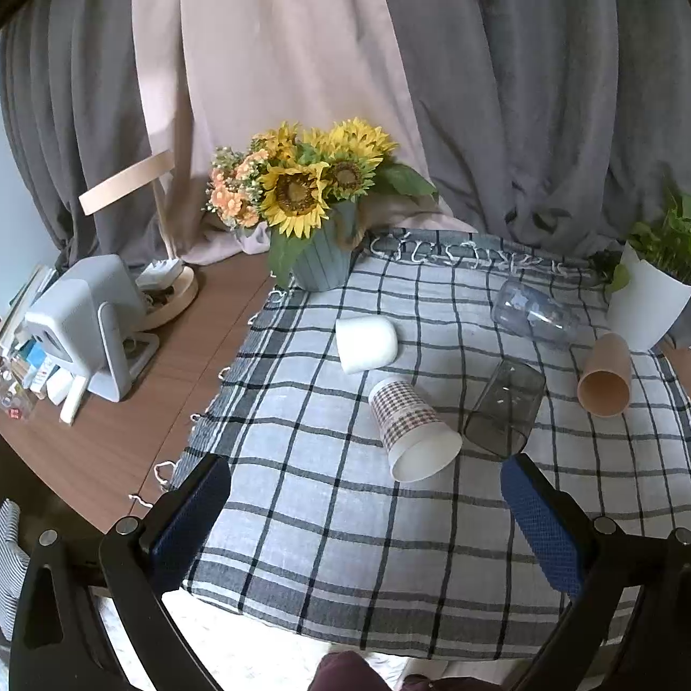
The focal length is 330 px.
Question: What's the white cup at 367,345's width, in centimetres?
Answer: approximately 7.3 centimetres

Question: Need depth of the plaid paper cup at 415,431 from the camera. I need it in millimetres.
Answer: approximately 284 millimetres

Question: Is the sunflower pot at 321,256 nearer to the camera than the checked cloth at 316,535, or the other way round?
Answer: the checked cloth

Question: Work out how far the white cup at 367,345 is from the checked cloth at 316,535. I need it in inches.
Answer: approximately 8.6 inches

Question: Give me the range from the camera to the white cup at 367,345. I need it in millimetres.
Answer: approximately 388 millimetres

